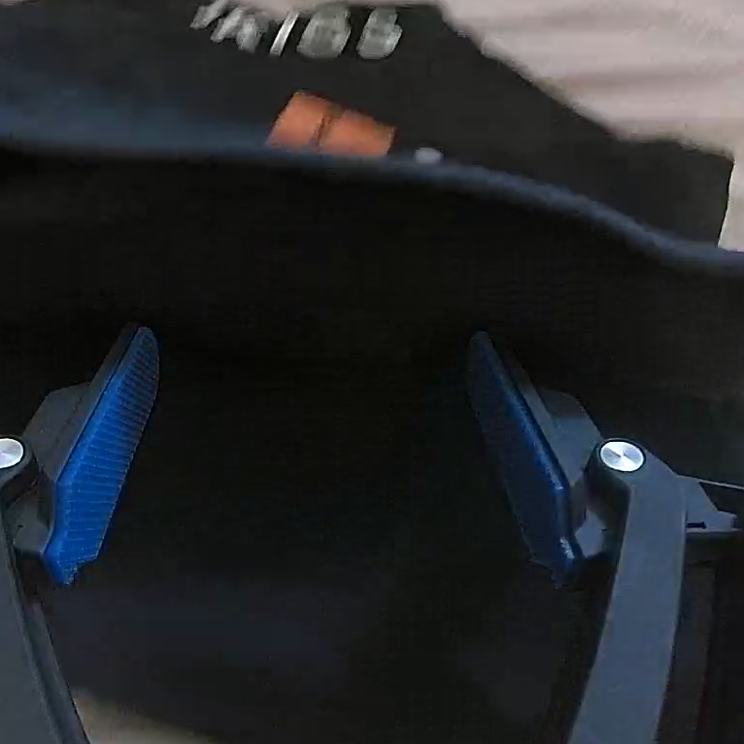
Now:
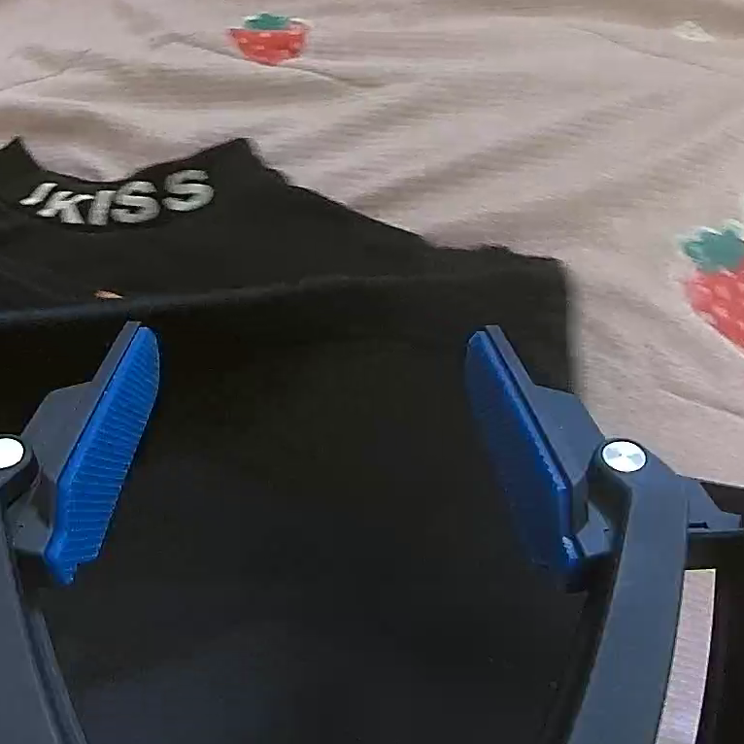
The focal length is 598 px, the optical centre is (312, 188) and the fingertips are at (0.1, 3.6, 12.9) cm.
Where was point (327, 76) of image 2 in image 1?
out of view
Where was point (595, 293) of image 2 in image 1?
out of view
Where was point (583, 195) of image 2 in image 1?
[735, 124]
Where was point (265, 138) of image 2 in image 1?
[452, 8]
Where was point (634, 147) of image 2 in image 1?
out of view
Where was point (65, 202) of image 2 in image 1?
[237, 29]
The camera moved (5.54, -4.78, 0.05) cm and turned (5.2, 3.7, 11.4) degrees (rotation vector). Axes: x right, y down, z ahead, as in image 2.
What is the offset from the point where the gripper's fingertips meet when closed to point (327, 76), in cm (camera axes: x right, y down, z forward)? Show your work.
Same point in image 1: out of view, so can't triangulate
Depth by eye ≈ 31.9 cm
Right of the camera = (x − centre x) × depth / focal length = (327 − 312) × 31.9 / 598 = 0.8 cm
Down from the camera = (y − centre y) × depth / focal length = (76 − 188) × 31.9 / 598 = -6.0 cm
From the fingertips = (right, down, depth) − fingertips = (0.8, -6.0, 31.9) − (0.1, 3.6, 12.9) = (0.7, -9.6, 19.0) cm
Is that point where the fingertips would close? no
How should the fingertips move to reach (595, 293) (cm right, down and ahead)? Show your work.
Same point in image 1: out of view, so can't triangulate
Depth by eye ≈ 20.5 cm
Right of the camera ≈ 10.7 cm
Down from the camera ≈ 4.0 cm
From the fingertips = (right, down, depth) − fingertips = (10.7, 4.0, 20.5) − (0.1, 3.6, 12.9) = (10.6, 0.4, 7.6) cm
Is that point where the fingertips would close? no
